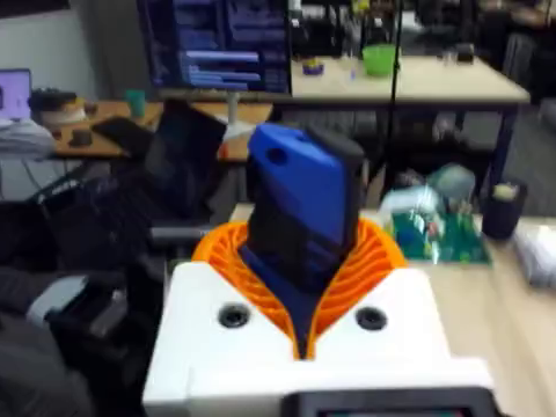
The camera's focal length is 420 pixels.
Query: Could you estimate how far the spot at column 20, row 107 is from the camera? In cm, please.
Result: 175 centimetres
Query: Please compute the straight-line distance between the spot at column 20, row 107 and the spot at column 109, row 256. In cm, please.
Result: 126 centimetres
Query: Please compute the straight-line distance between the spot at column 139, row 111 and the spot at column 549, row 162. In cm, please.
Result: 272 centimetres
